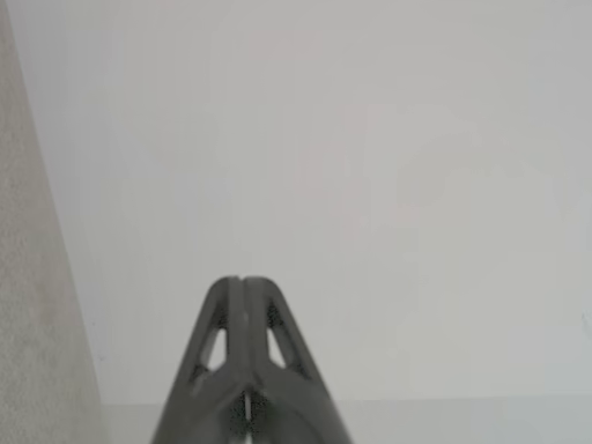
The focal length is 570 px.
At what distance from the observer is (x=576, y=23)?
0.521 m

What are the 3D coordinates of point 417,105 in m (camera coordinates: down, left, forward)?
(-0.116, -0.121, 0.575)

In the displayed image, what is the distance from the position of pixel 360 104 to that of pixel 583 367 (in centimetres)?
48.0

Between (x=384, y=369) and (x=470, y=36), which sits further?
(x=384, y=369)

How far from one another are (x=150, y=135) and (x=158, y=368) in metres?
0.346

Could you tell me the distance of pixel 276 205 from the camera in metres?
0.629

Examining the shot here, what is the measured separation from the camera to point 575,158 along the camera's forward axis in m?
0.600

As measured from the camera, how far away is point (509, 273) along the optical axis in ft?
2.247

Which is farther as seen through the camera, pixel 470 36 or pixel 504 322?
pixel 504 322

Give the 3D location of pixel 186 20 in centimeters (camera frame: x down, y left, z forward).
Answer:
(-19.0, 10.3, 52.1)

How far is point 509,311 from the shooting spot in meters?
0.717

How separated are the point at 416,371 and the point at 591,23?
0.464 m

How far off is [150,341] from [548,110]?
542 mm

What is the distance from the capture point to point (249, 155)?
0.595 meters

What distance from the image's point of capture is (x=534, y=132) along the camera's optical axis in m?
0.586

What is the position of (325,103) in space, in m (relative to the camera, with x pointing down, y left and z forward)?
(-0.119, -0.029, 0.570)

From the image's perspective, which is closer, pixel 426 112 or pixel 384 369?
pixel 426 112

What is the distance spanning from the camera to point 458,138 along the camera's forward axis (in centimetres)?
59.3

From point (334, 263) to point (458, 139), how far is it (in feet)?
0.644

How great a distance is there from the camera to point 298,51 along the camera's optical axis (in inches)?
21.35

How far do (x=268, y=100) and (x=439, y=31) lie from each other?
0.173 metres
